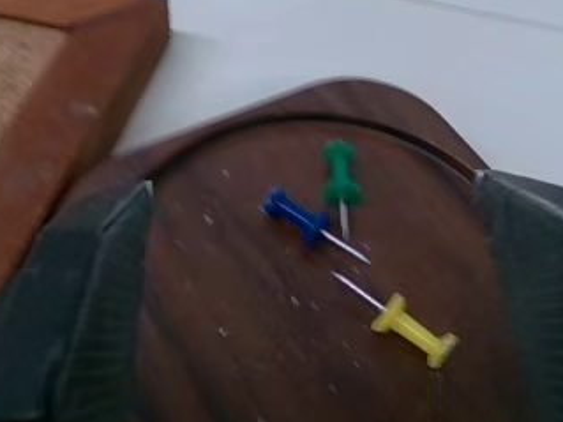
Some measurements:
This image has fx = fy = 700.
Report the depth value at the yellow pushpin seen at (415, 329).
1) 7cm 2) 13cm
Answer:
2
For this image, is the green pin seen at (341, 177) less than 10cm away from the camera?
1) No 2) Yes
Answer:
1
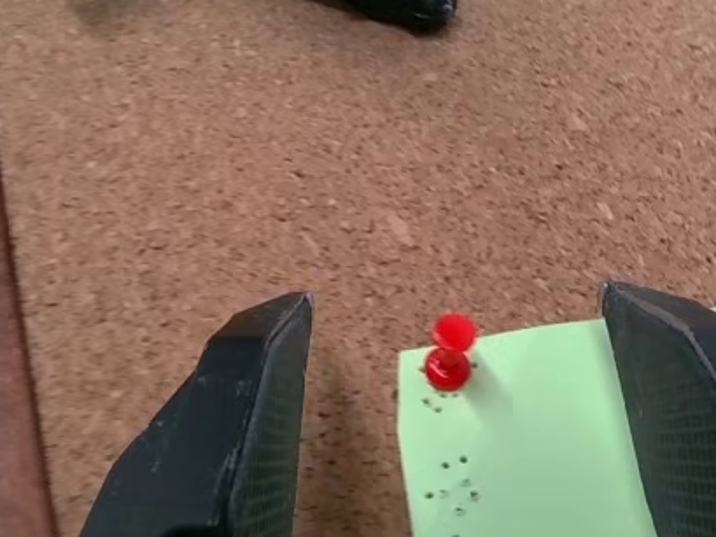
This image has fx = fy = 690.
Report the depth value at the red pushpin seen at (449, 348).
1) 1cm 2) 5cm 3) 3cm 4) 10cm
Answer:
4
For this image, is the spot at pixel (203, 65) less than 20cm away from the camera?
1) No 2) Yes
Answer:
2
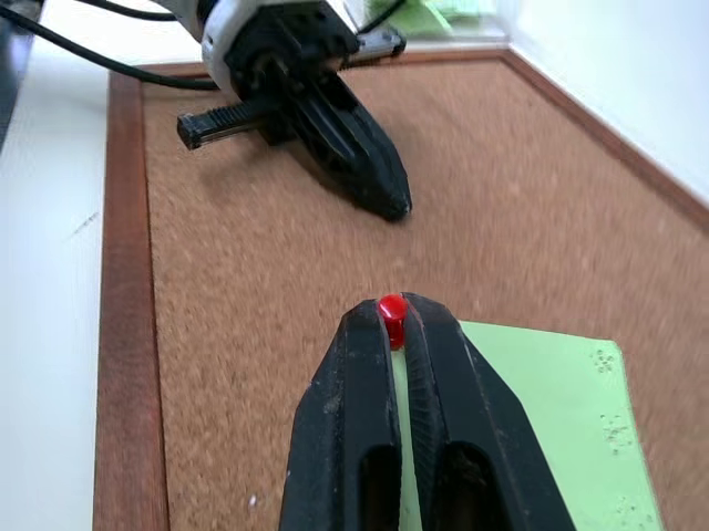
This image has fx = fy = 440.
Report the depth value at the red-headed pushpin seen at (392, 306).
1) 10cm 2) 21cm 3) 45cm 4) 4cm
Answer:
1
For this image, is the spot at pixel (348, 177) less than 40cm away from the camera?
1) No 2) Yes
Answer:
2
